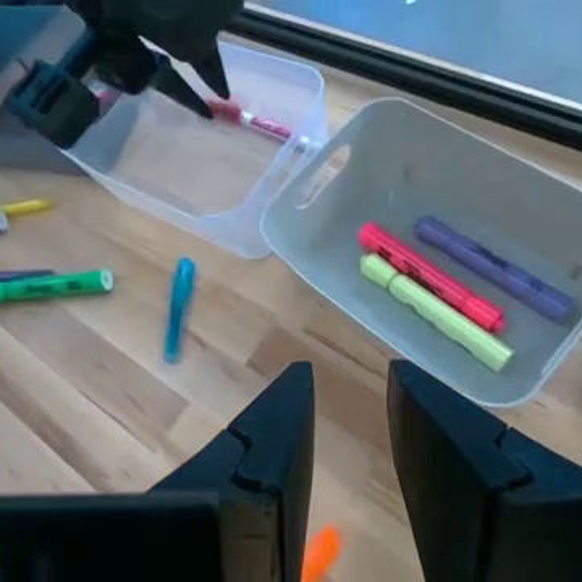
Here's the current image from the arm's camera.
> gap between jaw tips and the lavender marker at pixel <552, 304> (cm)? Round it. Tell me briefly.
The lavender marker at pixel <552, 304> sits 27 centimetres from the gripper's fingertips.
> gap between jaw tips and the orange marker at pixel <325, 542> (cm)? Round it. Tell me briefly.
The orange marker at pixel <325, 542> sits 25 centimetres from the gripper's fingertips.
> gap between jaw tips and the yellow-green marker at pixel <92, 282> (cm)? Round it. Tell me briefly.
The yellow-green marker at pixel <92, 282> sits 37 centimetres from the gripper's fingertips.
